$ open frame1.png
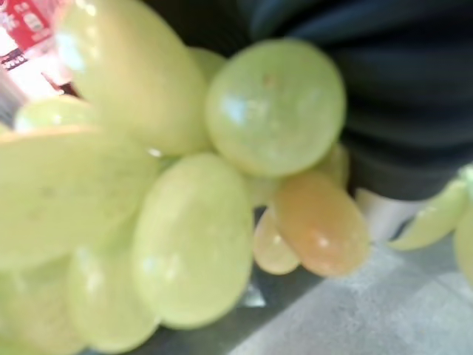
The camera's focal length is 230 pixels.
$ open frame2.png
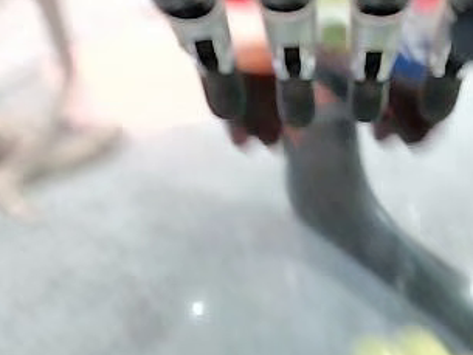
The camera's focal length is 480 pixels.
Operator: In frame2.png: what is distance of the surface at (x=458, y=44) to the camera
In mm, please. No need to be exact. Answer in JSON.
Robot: {"estimate_mm": 58}
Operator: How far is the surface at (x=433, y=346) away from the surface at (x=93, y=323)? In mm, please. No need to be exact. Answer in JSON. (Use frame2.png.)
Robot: {"estimate_mm": 167}
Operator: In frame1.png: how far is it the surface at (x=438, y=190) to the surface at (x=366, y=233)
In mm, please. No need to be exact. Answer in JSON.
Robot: {"estimate_mm": 22}
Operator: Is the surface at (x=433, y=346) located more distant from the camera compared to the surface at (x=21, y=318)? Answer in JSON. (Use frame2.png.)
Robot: {"estimate": false}
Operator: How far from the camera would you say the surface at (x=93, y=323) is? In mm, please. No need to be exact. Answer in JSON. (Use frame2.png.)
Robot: {"estimate_mm": 257}
